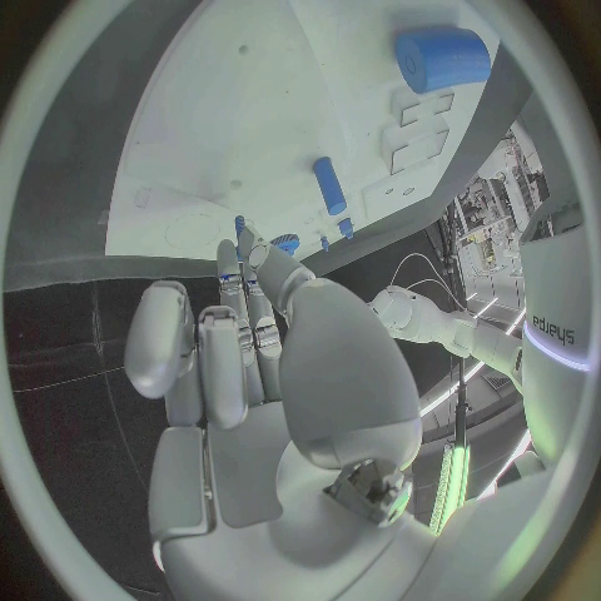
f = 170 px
What's the camera depth reading for the point at (147, 246)?
A. 2.5 centimetres
B. 14.4 centimetres
C. 4.5 centimetres
D. 8.0 centimetres
B
What's the camera depth reading for the point at (407, 229)?
A. 23.7 centimetres
B. 51.3 centimetres
B
What's the camera depth reading for the point at (426, 189)?
A. 24.4 centimetres
B. 52.1 centimetres
C. 11.4 centimetres
A
What's the camera depth reading for the point at (392, 162)?
A. 6.9 centimetres
B. 12.8 centimetres
B
What's the camera depth reading for the point at (147, 241)?
A. 30.1 centimetres
B. 65.9 centimetres
C. 13.8 centimetres
C
What's the camera depth reading for the point at (385, 269)?
A. 106.6 centimetres
B. 69.5 centimetres
C. 29.5 centimetres
D. 45.3 centimetres
B
Range to the point at (302, 209)?
A. 142.6 centimetres
B. 75.0 centimetres
C. 39.5 centimetres
D. 20.8 centimetres
D
